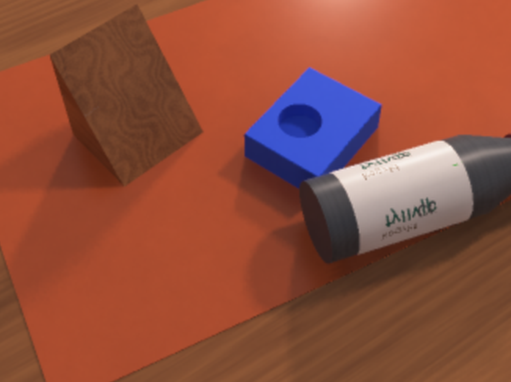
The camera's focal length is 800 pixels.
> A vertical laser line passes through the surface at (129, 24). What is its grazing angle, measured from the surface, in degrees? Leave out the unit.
37
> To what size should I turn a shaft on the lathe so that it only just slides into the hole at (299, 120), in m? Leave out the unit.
0.026
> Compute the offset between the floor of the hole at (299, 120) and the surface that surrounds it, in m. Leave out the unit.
0.011
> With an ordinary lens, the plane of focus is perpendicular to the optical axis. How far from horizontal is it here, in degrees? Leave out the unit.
35
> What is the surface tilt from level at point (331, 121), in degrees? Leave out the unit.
0
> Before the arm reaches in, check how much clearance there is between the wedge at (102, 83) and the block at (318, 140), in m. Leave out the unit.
0.031
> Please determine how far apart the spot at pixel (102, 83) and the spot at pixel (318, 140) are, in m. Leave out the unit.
0.126
